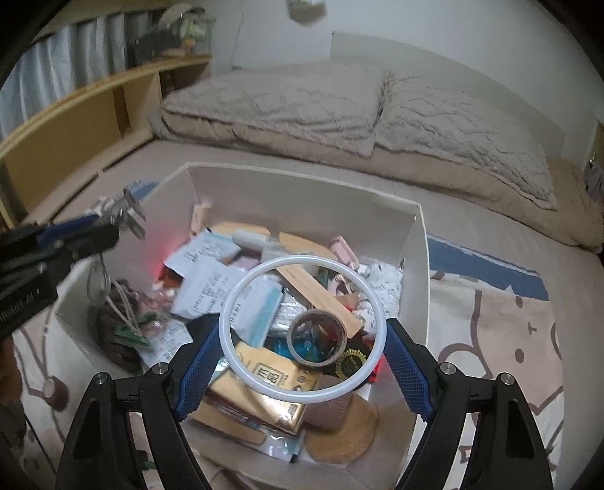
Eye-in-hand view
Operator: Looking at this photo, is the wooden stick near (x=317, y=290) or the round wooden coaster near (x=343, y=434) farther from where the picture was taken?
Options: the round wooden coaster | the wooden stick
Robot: the wooden stick
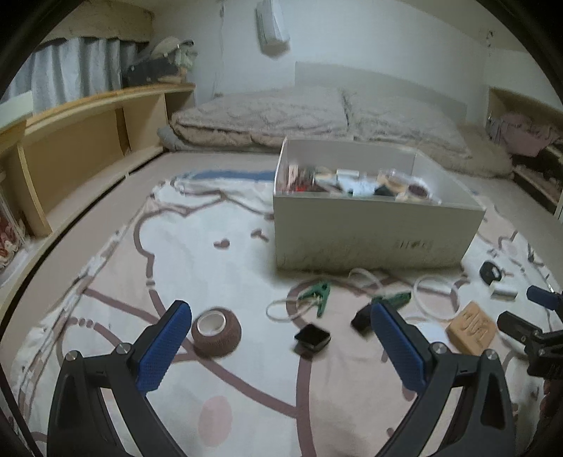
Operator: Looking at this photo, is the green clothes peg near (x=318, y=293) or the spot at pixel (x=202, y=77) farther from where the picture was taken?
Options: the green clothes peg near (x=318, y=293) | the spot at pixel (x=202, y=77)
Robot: the spot at pixel (x=202, y=77)
